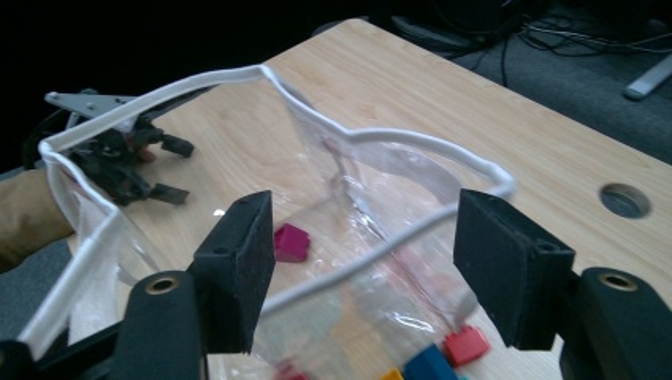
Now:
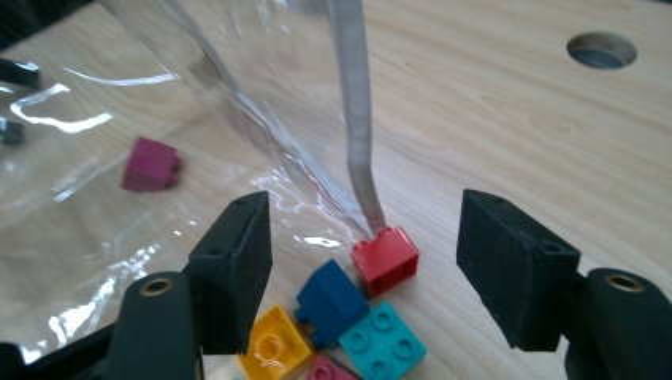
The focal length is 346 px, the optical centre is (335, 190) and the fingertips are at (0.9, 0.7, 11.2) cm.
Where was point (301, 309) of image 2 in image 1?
[407, 372]
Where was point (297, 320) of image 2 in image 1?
[402, 379]
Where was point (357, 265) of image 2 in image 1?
[449, 349]
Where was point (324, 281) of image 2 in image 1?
[429, 358]
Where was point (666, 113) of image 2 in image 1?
[667, 262]
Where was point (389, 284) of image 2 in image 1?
[465, 362]
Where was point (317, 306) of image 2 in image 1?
[422, 373]
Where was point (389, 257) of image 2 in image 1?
[470, 347]
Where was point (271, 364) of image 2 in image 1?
out of view
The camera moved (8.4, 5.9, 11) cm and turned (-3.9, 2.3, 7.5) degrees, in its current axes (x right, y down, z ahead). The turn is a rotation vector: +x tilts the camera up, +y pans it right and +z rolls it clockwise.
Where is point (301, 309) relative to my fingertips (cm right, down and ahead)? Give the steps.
Same point in image 1: (407, 372)
Lens distortion: small
With the camera's turn undone = (407, 372) rotated by (3.9, -2.3, -7.5) degrees = (411, 332)
Parallax in x = 411 - 301 = 110 px
Pixels from centre = 411 - 335 = 76 px
Depth = (focal length * move right - pixels from centre * move ahead) / parallax = (346 * 8.4 - 76 * 11) / 110 = (2906.4 - 836) / 110 = 2070.4 / 110 = 18.8 cm
Right of the camera = (x - centre x) * depth / focal length = (301 - 335) * 18.8 / 346 = -1.8 cm
Down from the camera = (y - centre y) * depth / focal length = (309 - 190) * 18.8 / 346 = 6.5 cm
Offset = (right, down, depth) - fingertips = (-1.8, 6.5, 18.8) - (0.9, 0.7, 11.2) = (-2.7, 5.8, 7.6) cm
Between the fingers? no
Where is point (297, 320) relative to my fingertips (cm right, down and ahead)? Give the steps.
Same point in image 1: (402, 379)
Lens distortion: small
With the camera's turn undone = (402, 379) rotated by (3.9, -2.3, -7.5) degrees = (407, 339)
Parallax in x = 407 - 297 = 110 px
Pixels from centre = 407 - 335 = 72 px
Depth = (focal length * move right - pixels from centre * move ahead) / parallax = (346 * 8.4 - 72 * 11) / 110 = (2906.4 - 792) / 110 = 2114.4 / 110 = 19.2 cm
Right of the camera = (x - centre x) * depth / focal length = (297 - 335) * 19.2 / 346 = -2.1 cm
Down from the camera = (y - centre y) * depth / focal length = (320 - 190) * 19.2 / 346 = 7.2 cm
Offset = (right, down, depth) - fingertips = (-2.1, 7.2, 19.2) - (0.9, 0.7, 11.2) = (-3.0, 6.5, 8.0) cm
Between the fingers? no
